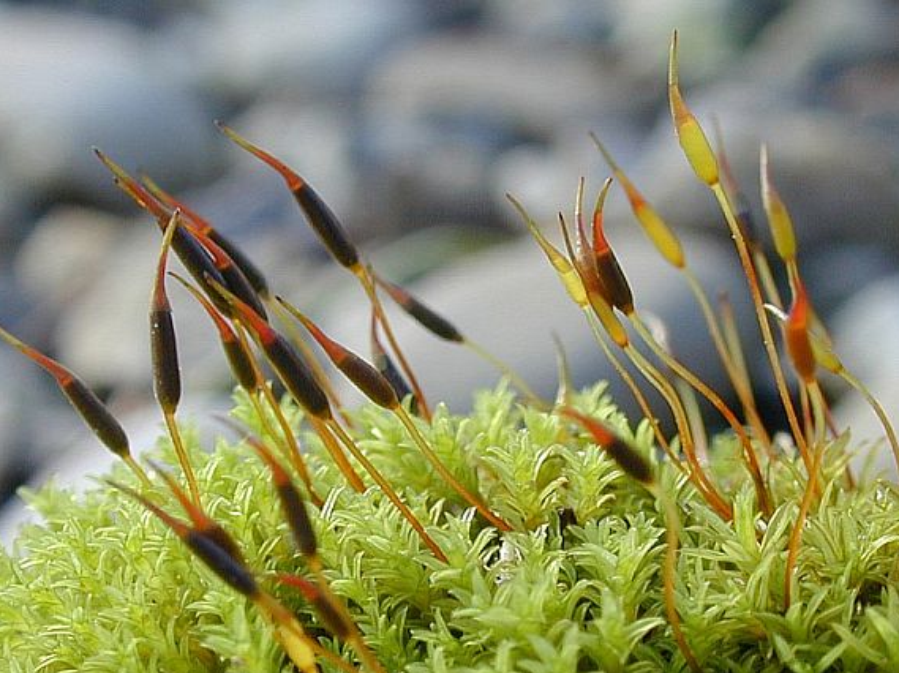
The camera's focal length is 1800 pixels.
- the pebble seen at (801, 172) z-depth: 234 mm
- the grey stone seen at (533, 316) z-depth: 179 mm
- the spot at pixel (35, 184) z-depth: 297 mm
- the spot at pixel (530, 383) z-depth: 169 mm
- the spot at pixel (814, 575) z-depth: 88 mm
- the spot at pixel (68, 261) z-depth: 274 mm
